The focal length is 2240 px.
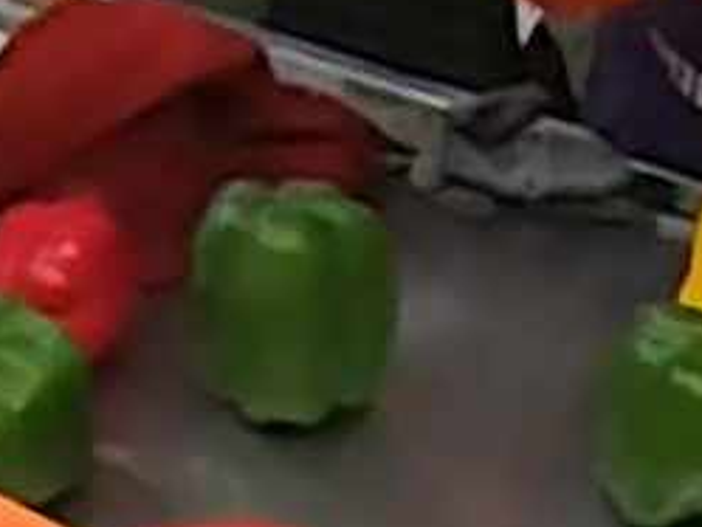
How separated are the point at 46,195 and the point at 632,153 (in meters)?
0.30

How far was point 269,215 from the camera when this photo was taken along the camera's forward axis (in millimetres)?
1010

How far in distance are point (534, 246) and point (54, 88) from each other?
0.28 metres

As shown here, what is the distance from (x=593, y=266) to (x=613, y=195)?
0.06 metres

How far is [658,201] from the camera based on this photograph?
47.79 inches

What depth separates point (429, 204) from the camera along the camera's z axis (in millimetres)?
1176

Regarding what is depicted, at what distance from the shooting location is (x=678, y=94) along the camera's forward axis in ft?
3.83

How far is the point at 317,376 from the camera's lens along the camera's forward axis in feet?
3.36

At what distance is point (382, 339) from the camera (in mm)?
1050

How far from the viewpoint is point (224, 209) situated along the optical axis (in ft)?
3.30

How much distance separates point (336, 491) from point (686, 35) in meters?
0.30

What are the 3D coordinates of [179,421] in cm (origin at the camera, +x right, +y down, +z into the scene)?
(-8.1, 7.5, 107.8)

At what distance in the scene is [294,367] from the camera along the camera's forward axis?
1015mm

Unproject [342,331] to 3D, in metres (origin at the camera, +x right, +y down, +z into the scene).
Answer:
(-0.004, 0.031, 1.026)

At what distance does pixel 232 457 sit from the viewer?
1067 millimetres

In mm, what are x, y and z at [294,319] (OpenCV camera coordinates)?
(-25, 25, 1003)

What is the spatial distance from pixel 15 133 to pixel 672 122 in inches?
13.13

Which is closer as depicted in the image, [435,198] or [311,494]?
[311,494]

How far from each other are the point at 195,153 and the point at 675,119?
24.8 cm
